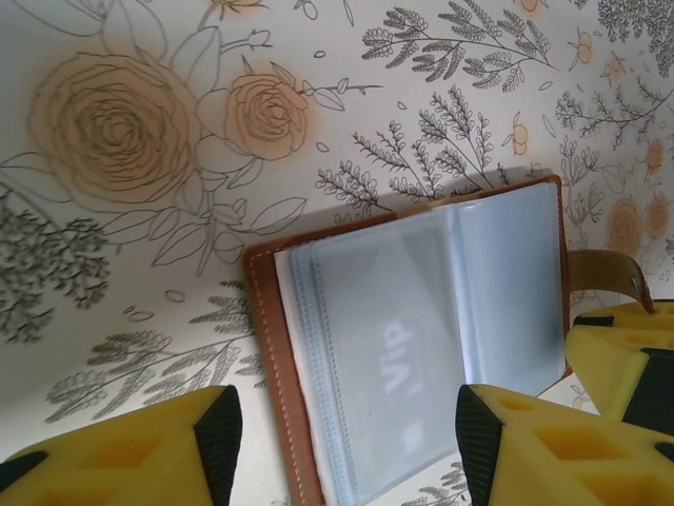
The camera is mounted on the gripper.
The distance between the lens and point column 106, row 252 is 10.7 centimeters.
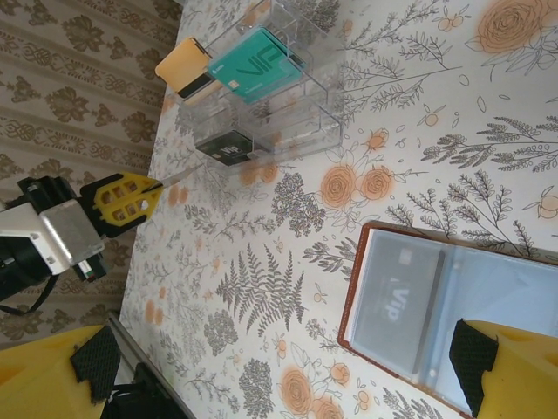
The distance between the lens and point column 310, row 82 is 36.7 centimeters.
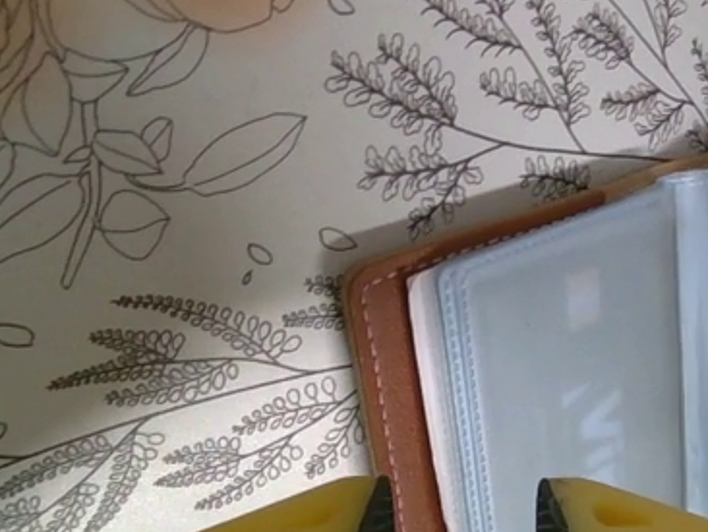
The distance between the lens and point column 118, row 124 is 10.5 centimeters.
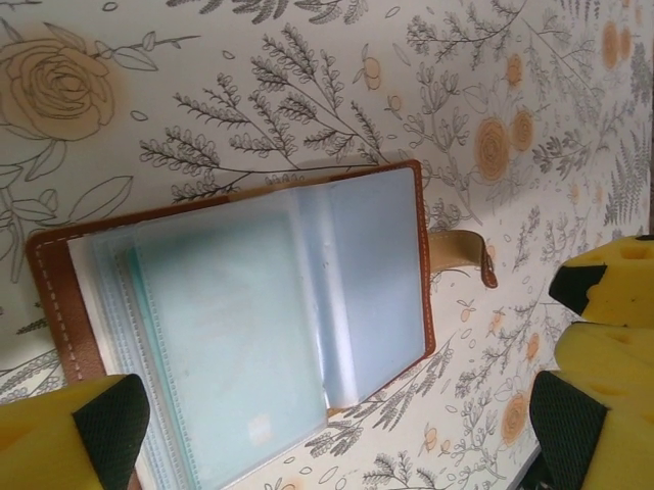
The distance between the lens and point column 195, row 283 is 12.6 centimeters.
